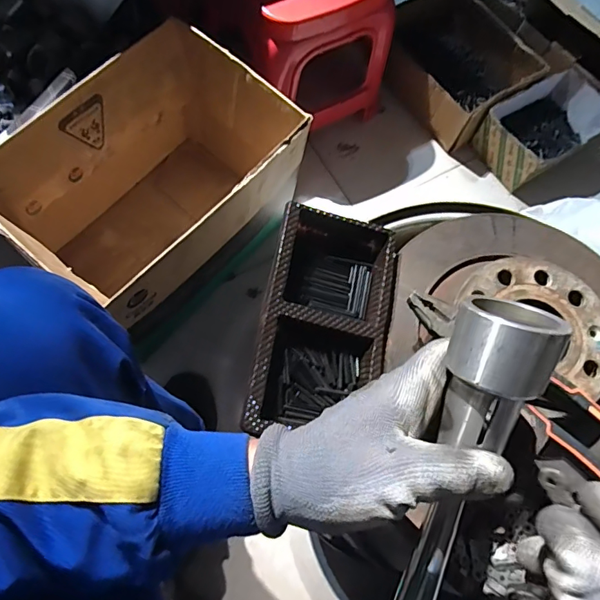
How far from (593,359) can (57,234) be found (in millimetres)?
722

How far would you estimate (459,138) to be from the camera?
2.959ft

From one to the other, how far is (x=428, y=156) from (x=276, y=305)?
646mm

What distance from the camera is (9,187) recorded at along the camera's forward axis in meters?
0.58

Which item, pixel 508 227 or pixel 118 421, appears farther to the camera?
pixel 508 227

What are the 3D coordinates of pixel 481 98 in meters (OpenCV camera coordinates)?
(0.337, -0.380, 0.918)

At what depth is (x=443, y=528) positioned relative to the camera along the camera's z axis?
298 mm

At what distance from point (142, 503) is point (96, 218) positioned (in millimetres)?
674

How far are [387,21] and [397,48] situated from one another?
18.9cm

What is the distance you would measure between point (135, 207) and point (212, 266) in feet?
0.82

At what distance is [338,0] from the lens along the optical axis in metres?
0.68

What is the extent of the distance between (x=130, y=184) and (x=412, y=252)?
0.54m

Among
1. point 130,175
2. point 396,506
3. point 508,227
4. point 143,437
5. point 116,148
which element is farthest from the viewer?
point 130,175

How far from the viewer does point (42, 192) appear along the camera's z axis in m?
0.62

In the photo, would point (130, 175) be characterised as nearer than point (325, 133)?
Yes

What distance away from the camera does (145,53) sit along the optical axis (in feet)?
2.01

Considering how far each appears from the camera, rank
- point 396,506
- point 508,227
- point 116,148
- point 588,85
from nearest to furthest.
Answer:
point 396,506 < point 508,227 < point 116,148 < point 588,85

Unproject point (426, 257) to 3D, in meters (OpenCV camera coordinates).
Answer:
(0.128, -0.044, 0.498)

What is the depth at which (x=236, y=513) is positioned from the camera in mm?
234

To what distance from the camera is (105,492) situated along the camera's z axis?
8.56 inches

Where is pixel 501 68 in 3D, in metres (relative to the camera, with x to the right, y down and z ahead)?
(0.389, -0.452, 0.955)

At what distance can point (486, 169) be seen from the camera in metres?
0.95

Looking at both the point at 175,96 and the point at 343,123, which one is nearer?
the point at 175,96
